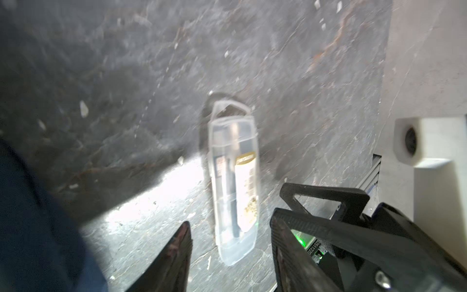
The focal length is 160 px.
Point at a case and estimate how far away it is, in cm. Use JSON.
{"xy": [233, 181], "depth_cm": 14.2}
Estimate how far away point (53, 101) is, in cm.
8.0
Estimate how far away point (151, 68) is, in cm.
10.0
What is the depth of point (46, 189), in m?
0.084
